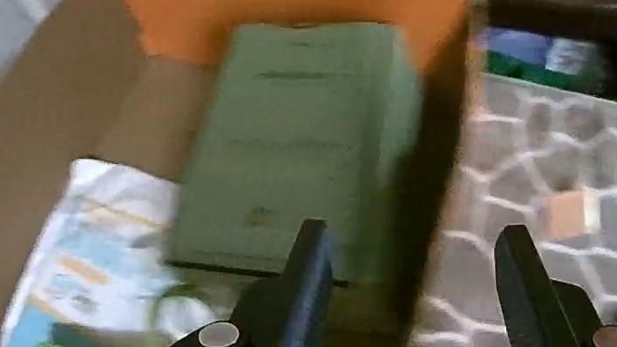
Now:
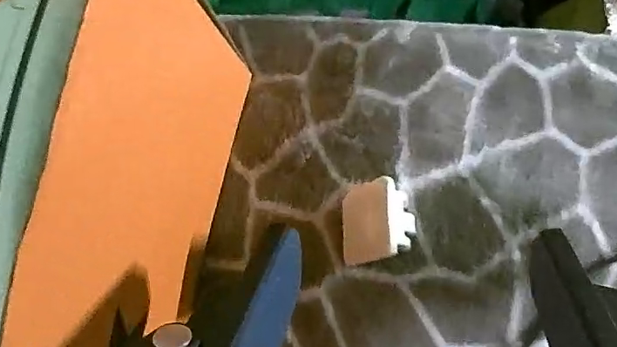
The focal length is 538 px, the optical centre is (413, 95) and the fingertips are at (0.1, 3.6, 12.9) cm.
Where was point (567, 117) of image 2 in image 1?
out of view
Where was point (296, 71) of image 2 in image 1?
[511, 115]
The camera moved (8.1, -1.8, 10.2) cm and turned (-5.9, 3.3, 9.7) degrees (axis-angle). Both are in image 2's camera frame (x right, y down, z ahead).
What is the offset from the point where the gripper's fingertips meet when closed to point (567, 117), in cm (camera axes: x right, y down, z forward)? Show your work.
Same point in image 1: out of view, so can't triangulate
Estimated depth ≈ 17.5 cm
Right of the camera ≈ 5.2 cm
Down from the camera ≈ 0.7 cm
From the fingertips = (right, down, depth) − fingertips = (5.2, 0.7, 17.5) − (0.1, 3.6, 12.9) = (5.1, -2.9, 4.6) cm
Between the fingers? no
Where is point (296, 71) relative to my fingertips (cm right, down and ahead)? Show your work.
Same point in image 1: (511, 115)
Lens distortion: small
Corrected for the turn = (511, 115) rotated by (5.9, -3.3, -9.7) degrees = (477, 46)
Shift in x = 477 − 296 = 181 px
Pixels from centre = 477 − 413 = 64 px
Depth = (focal length × move right − pixels from centre × move ahead) ÷ shift = (538 × 8.1 − 64 × 10.2) ÷ 181 = (4357.8 − 652.8) ÷ 181 = 3705 ÷ 181 = 20.5 cm
Right of the camera = (x − centre x) × depth ÷ focal length = (296 − 413) × 20.5 ÷ 538 = -4.5 cm
Down from the camera = (y − centre y) × depth ÷ focal length = (71 − 95) × 20.5 ÷ 538 = -0.9 cm
From the fingertips = (right, down, depth) − fingertips = (-4.5, -0.9, 20.5) − (0.1, 3.6, 12.9) = (-4.6, -4.5, 7.6) cm
Between the fingers? no
